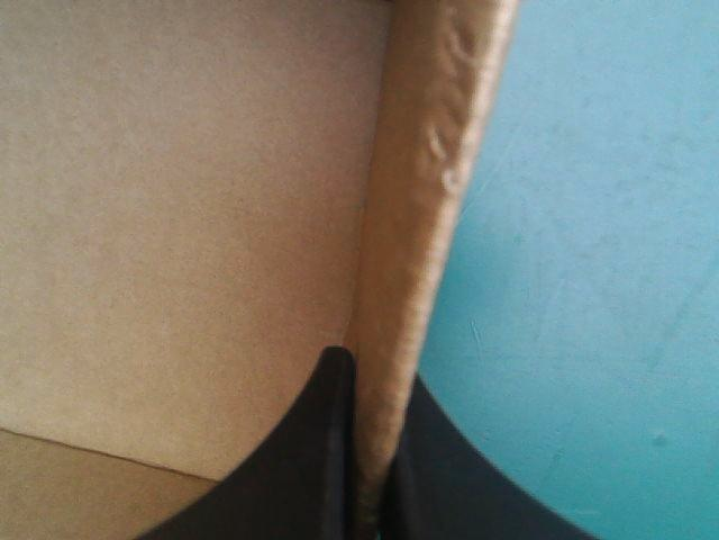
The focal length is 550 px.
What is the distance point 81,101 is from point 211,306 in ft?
0.28

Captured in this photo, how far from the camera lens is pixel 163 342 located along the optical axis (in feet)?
0.69

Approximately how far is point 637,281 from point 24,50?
0.23m

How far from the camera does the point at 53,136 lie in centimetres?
20.2

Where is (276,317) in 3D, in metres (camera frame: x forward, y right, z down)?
(0.202, -0.030, 0.027)

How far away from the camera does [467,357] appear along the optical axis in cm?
20.3

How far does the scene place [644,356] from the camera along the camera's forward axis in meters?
0.20

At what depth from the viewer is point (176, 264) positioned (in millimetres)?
204

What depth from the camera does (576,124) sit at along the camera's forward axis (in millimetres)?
190

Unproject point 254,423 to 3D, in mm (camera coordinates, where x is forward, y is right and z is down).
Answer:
(208, -39, 67)

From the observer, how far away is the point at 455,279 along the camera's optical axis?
0.655 ft

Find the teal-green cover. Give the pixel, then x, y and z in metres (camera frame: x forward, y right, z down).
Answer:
(584, 282), at (0.196, 0.079, 0.014)

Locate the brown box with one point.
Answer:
(418, 225)

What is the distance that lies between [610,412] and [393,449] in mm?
149

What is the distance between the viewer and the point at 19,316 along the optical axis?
0.702 ft
